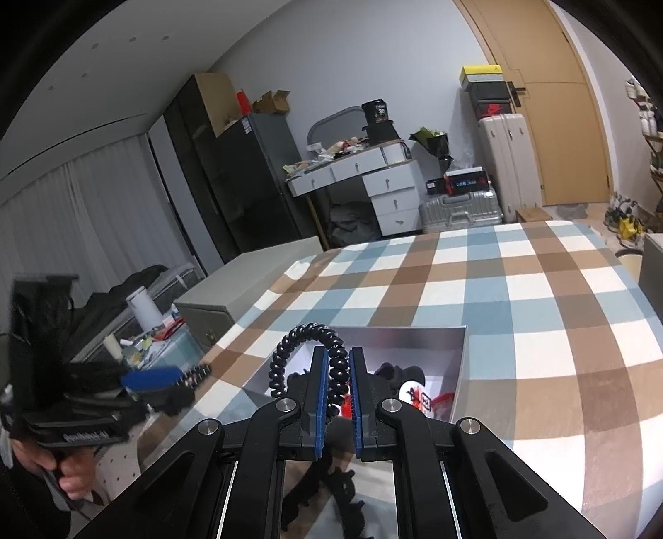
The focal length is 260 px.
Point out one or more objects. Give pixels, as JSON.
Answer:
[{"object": "grey box", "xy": [460, 365]}]

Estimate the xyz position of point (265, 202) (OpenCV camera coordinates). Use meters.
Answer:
(-0.628, -0.731, 2.033)

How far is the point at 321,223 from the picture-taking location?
2.184 metres

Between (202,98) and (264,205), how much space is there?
54.24 inches

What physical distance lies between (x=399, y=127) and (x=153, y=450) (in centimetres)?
220.9

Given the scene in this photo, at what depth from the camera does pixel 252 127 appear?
5.488 feet

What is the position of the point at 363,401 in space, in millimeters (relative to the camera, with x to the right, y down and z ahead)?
(8, 37, 77)

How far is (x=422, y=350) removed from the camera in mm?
214

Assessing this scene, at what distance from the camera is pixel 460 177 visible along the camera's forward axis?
1.159 metres

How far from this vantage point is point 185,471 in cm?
4.6

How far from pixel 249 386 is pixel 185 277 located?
5.588 feet

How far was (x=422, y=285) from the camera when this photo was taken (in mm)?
382

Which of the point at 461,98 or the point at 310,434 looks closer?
the point at 310,434

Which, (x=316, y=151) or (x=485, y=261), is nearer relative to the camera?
(x=485, y=261)

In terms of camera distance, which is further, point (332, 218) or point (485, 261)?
point (332, 218)

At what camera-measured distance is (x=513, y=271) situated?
1.037 feet

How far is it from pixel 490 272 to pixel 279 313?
37.7 centimetres

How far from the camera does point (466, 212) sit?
1220 millimetres
